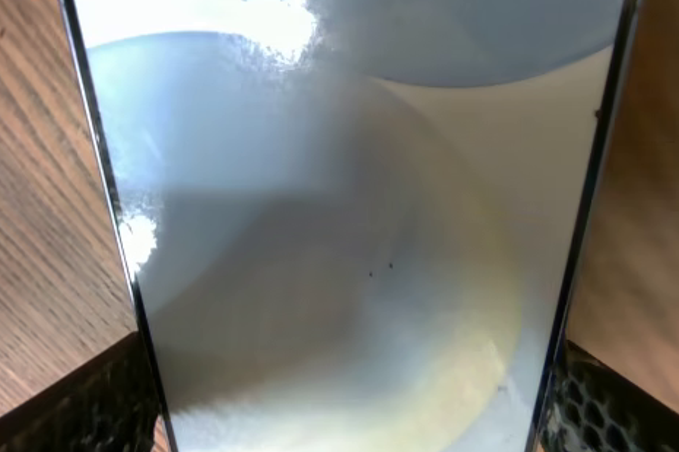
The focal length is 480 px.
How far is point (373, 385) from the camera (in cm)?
8.6
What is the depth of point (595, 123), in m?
0.066
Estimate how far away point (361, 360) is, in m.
0.084
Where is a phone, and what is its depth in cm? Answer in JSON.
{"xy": [349, 83], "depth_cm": 6.7}
